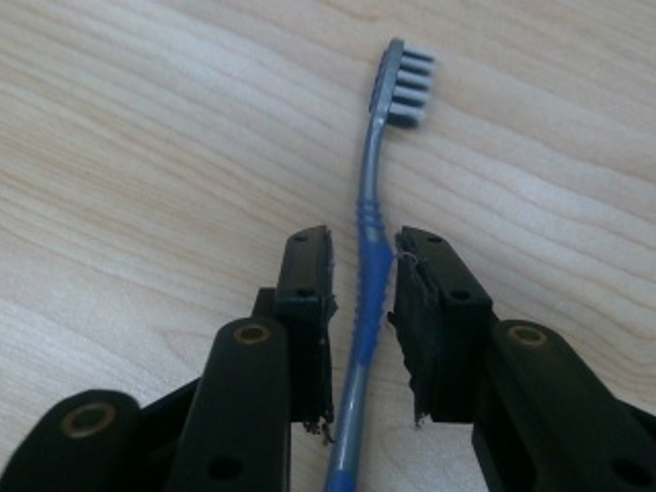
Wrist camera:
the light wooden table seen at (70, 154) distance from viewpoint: 15 cm
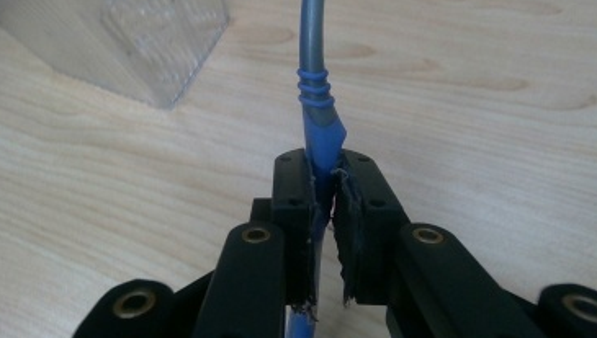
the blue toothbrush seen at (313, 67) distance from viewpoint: 9 cm
